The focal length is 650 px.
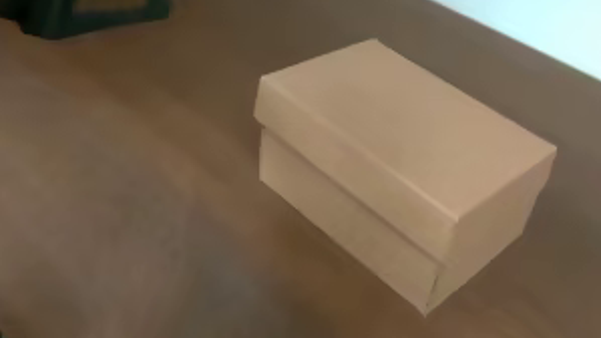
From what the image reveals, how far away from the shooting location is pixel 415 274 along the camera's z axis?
0.48 meters

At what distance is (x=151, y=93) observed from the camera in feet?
2.21

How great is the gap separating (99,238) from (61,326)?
0.270ft

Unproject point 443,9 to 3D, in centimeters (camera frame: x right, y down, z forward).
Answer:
(19.9, -22.2, 88.6)

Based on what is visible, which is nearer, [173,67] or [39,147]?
[39,147]

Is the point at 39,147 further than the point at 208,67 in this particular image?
No

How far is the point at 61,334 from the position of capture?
0.46 metres

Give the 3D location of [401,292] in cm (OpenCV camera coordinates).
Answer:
(7.7, 9.3, 50.3)

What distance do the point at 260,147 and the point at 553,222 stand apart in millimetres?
277

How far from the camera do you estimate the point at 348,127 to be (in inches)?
18.88

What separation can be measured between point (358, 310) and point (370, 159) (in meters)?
0.12

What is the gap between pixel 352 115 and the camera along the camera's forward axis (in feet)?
1.61

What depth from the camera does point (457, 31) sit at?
0.84 m

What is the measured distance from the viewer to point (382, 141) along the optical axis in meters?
0.47

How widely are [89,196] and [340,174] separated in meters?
0.22

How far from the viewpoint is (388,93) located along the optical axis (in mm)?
524

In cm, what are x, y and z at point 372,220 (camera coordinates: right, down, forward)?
(5.5, 3.8, 49.2)

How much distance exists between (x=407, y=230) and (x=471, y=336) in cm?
9.5

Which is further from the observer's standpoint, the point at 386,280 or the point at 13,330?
the point at 386,280

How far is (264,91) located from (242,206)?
0.10 metres

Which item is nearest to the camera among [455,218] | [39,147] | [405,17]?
[455,218]

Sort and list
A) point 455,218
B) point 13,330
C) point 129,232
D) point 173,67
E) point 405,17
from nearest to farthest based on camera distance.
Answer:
point 455,218 < point 13,330 < point 129,232 < point 173,67 < point 405,17

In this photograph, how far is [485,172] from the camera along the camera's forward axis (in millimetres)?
459
